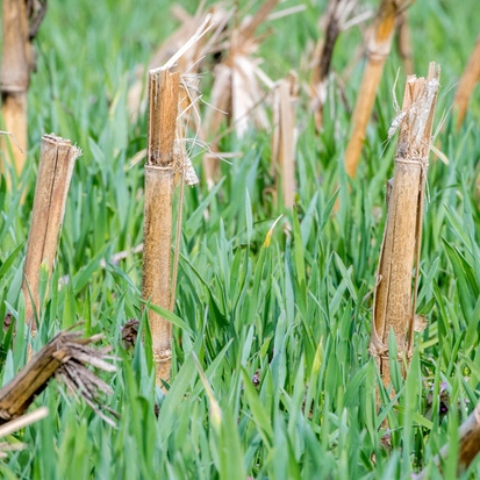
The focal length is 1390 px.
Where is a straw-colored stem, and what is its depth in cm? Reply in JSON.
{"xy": [405, 226], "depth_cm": 89.7}
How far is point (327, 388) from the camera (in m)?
0.922
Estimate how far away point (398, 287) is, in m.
0.913
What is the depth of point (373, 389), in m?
0.915
